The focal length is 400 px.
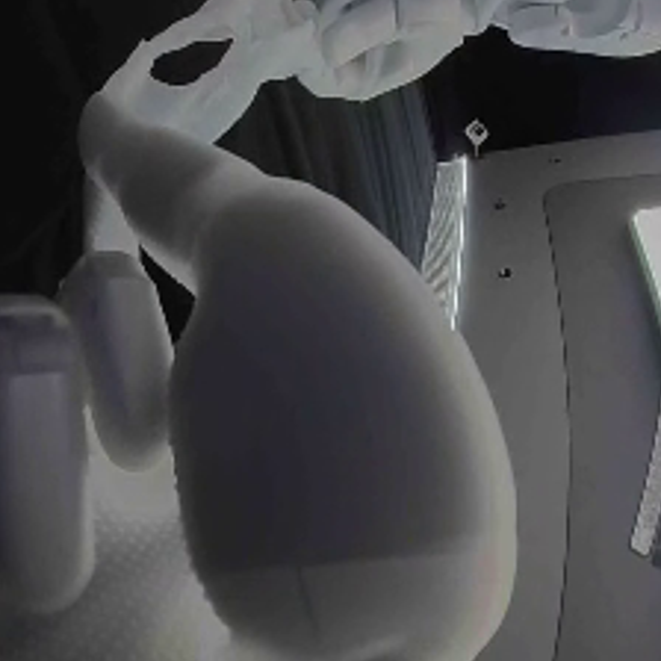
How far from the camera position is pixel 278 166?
34.26 inches

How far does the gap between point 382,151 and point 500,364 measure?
91.0cm

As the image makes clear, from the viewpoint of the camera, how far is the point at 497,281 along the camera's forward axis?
6.760 ft

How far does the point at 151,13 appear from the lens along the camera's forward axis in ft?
1.64

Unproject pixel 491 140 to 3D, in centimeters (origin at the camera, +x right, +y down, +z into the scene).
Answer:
(117.5, -98.8, 264.6)

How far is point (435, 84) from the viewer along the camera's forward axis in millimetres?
2471

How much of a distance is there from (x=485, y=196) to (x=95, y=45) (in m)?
2.44

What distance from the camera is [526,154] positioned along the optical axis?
100.84 inches

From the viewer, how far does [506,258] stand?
213.1cm

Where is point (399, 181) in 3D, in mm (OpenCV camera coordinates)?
(335, -527, 1807)

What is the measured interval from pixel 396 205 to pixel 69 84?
1524 millimetres

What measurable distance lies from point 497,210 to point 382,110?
1.12 meters

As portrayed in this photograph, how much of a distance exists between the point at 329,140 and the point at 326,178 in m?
0.10

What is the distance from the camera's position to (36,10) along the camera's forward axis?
0.32 m

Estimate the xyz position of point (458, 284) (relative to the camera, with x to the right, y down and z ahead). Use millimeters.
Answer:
(685, -175, 2132)

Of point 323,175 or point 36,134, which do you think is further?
point 323,175

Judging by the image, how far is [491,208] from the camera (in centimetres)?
238.3

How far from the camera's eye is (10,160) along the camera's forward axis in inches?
12.87

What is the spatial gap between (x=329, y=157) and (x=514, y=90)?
196.1 centimetres
